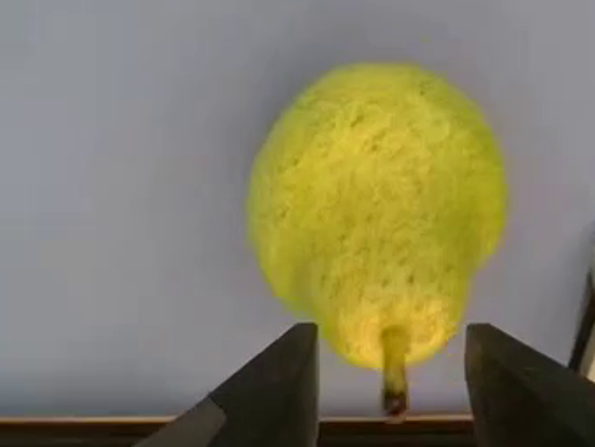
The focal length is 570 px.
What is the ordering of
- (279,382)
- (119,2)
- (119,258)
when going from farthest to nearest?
1. (119,258)
2. (119,2)
3. (279,382)

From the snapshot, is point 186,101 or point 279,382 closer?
point 279,382

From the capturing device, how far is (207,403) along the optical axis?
7.3cm

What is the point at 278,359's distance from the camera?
88mm

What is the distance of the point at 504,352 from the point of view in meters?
0.087

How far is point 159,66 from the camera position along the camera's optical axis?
7.68 inches

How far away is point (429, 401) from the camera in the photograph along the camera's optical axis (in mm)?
257

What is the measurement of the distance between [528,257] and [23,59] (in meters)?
0.203

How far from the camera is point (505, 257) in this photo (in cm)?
23.7

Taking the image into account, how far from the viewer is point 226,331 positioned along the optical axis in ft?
0.761

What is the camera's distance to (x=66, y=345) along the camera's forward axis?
225 mm

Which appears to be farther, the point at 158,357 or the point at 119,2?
the point at 158,357

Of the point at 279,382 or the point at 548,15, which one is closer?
the point at 279,382

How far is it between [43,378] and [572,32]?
0.795 feet

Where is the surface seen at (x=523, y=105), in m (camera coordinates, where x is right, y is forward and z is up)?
(0.087, 0.216, 0.045)

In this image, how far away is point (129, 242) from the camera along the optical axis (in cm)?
21.4

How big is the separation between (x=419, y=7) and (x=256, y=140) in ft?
0.239

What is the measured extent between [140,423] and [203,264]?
0.250 feet

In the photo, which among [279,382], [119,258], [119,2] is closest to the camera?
[279,382]

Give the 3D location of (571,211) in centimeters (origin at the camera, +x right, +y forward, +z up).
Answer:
(11.5, 23.3, 0.5)

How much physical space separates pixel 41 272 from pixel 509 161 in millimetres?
182

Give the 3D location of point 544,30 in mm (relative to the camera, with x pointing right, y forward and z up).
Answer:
(91, 207, 71)

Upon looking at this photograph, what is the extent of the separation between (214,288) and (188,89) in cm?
7.6
